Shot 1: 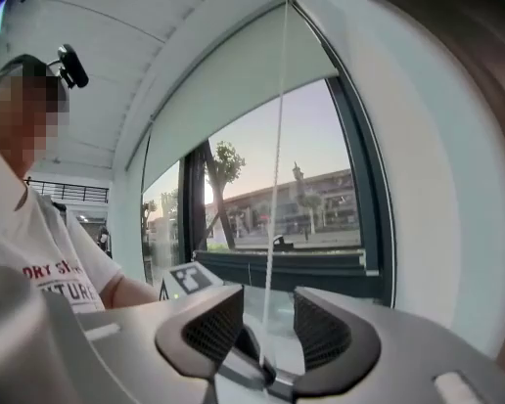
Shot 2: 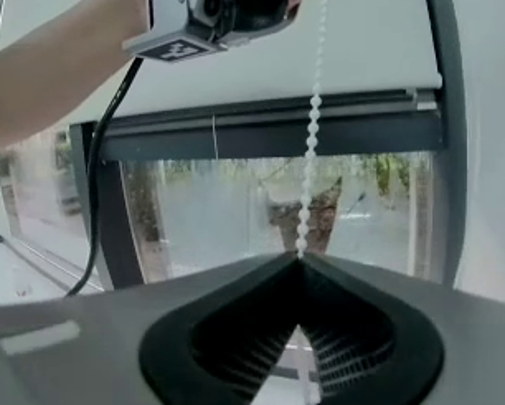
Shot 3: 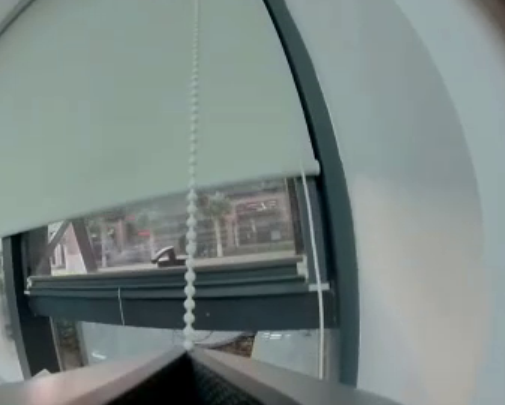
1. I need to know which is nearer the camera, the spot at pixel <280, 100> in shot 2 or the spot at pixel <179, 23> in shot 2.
The spot at pixel <179, 23> in shot 2
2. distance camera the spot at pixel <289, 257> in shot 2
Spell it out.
Eleven centimetres
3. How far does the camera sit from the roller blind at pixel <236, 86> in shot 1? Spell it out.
Sixty-four centimetres
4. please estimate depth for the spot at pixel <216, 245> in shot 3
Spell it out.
Forty-one centimetres
